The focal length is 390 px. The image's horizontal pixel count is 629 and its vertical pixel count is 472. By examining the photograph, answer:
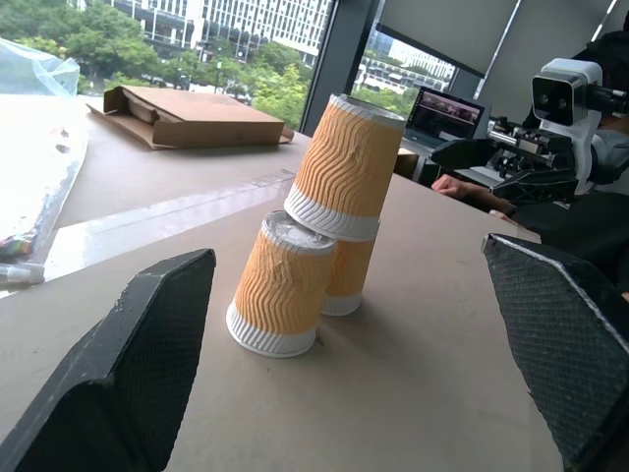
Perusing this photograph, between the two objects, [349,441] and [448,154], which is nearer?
[349,441]

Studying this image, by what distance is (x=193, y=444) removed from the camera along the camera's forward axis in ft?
0.617

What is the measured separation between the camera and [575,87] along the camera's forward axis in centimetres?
33.2

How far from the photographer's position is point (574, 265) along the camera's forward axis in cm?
7.3

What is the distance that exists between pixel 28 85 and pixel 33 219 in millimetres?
306

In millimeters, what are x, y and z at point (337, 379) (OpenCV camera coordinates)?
(15, 94, 261)

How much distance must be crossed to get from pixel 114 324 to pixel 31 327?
0.203 m

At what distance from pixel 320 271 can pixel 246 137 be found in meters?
0.464

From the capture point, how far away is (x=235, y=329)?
26.7 centimetres

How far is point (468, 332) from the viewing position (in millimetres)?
357

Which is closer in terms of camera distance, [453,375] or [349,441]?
[349,441]

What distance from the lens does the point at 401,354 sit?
0.303 m

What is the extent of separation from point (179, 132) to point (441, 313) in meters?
0.422

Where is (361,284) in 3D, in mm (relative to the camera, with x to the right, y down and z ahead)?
(38, 38, 326)

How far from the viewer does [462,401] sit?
0.904ft

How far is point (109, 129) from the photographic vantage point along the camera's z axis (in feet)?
1.841

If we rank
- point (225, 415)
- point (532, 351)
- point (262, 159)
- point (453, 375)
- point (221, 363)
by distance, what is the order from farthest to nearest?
point (262, 159)
point (453, 375)
point (221, 363)
point (225, 415)
point (532, 351)

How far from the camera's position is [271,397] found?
230 millimetres

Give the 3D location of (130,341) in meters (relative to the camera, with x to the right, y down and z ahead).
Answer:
(-0.029, 0.016, 0.061)

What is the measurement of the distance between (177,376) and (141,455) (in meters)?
0.015

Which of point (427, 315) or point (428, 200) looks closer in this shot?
point (427, 315)

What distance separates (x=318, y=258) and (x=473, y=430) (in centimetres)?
15.3

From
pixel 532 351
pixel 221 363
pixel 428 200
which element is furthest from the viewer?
pixel 428 200
